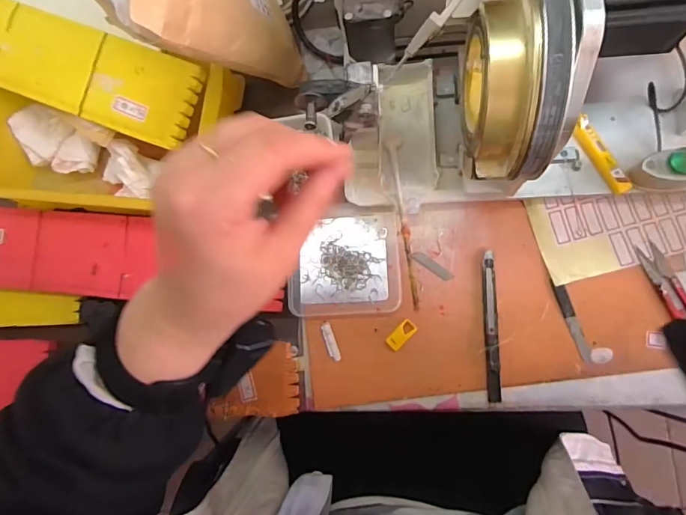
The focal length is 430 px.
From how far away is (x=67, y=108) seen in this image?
1.322ft

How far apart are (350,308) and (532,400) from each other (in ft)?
0.590

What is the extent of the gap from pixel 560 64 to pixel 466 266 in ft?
0.690

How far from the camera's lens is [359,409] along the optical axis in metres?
0.392

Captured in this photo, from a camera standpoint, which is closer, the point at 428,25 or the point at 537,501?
the point at 428,25

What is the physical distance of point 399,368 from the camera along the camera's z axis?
396 millimetres

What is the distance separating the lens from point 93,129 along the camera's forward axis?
1.357 feet

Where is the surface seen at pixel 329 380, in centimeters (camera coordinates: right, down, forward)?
(-1.3, 11.4, 39.6)

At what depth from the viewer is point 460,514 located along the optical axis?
391mm

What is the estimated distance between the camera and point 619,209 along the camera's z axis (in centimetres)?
39.5

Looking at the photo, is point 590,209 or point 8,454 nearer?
point 8,454

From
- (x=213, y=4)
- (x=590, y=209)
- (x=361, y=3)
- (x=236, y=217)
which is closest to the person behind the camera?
(x=236, y=217)

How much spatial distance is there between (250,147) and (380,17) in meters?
0.226

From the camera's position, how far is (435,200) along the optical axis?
40.3 cm

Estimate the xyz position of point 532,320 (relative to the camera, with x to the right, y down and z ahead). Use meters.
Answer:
(0.172, 0.057, 0.389)

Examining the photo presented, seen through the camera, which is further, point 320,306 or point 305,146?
point 320,306

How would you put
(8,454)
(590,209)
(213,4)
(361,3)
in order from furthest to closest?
(590,209) > (361,3) > (213,4) > (8,454)

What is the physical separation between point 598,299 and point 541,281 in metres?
0.049

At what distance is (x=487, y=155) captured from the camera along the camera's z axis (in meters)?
0.274

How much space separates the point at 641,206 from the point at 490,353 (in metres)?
0.193

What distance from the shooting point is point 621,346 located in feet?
1.223

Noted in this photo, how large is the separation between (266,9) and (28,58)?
23.8 centimetres

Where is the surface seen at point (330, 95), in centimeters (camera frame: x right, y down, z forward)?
(-0.9, -11.8, 31.2)
